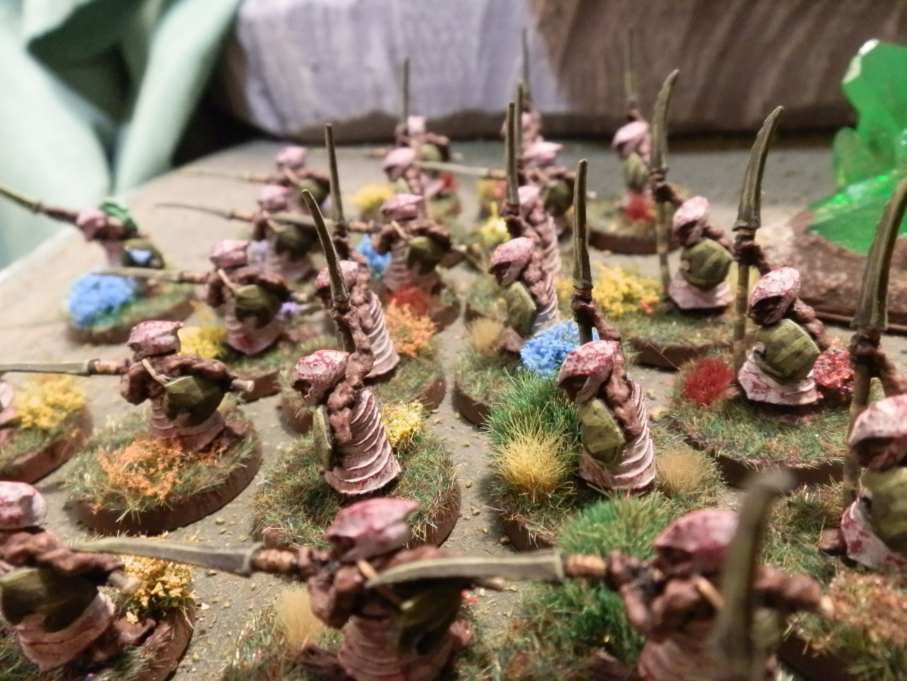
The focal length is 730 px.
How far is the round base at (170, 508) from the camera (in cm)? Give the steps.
Endpoints: (86, 526), (259, 441)
Physical size ≈ 2.6 cm
Size in pixels = √((259 - 86)² + (526 - 441)²) = 193 px
Depth = focal length × physical size / size in pixels = 730 × 2.6 / 193 = 9.8 cm
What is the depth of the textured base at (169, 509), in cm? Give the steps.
Endpoints: (82, 523), (262, 451)
Physical size ≈ 2.6 cm
Size in pixels = √((262 - 82)² + (523 - 451)²) = 194 px
Depth = focal length × physical size / size in pixels = 730 × 2.6 / 194 = 9.8 cm
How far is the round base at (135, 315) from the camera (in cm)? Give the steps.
Endpoints: (66, 333), (192, 305)
Physical size ≈ 2.6 cm
Size in pixels = √((192 - 66)² + (333 - 305)²) = 129 px
Depth = focal length × physical size / size in pixels = 730 × 2.6 / 129 = 14.7 cm
